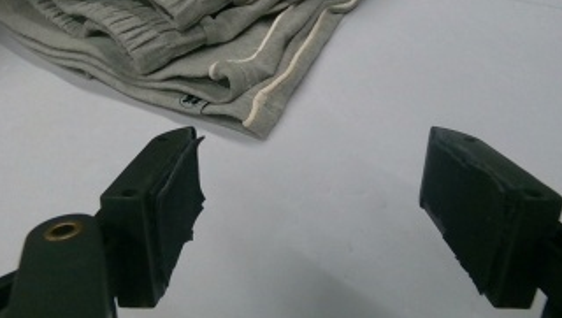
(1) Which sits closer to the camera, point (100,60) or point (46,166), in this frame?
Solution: Closer: point (46,166)
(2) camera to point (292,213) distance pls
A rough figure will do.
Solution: Estimated at 153 mm.
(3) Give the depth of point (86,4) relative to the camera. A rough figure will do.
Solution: Roughly 216 mm.
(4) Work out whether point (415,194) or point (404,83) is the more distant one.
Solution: I think point (404,83).
